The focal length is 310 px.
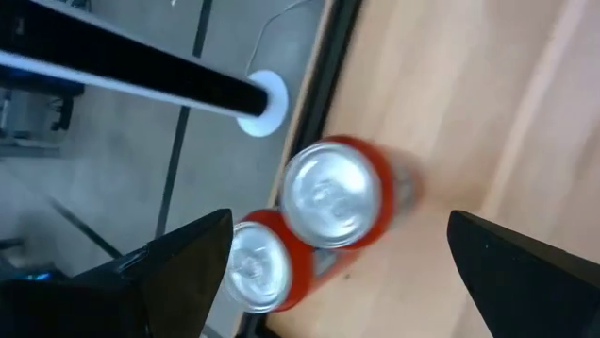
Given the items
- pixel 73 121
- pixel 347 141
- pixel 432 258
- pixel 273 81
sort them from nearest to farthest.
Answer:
pixel 347 141, pixel 432 258, pixel 273 81, pixel 73 121

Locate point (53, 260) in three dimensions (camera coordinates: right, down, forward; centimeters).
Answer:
(-199.4, 73.7, 245.1)

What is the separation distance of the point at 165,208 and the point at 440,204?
69.24 inches

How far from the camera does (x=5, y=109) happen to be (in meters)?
2.287

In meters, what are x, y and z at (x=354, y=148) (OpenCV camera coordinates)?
(0.027, -0.010, 0.153)

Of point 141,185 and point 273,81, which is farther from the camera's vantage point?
point 141,185

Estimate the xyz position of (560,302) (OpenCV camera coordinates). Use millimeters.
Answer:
(53, 27, 61)

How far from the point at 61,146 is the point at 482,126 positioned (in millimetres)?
2946

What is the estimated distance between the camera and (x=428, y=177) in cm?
24.7

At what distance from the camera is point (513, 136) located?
218mm

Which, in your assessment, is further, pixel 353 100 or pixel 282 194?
pixel 353 100

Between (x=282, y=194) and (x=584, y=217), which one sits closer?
(x=282, y=194)

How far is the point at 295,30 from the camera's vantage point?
4.211 ft

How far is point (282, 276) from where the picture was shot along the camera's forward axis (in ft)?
0.563

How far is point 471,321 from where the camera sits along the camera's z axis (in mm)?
232

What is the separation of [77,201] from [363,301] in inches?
103.42

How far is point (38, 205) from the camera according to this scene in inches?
101.22

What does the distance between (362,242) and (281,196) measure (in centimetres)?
5.1

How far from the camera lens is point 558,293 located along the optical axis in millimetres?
62

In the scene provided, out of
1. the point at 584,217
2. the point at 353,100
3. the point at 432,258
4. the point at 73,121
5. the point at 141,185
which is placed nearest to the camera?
the point at 584,217

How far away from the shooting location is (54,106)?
7.671 ft

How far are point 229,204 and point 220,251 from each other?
1441mm

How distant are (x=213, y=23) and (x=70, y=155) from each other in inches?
65.29
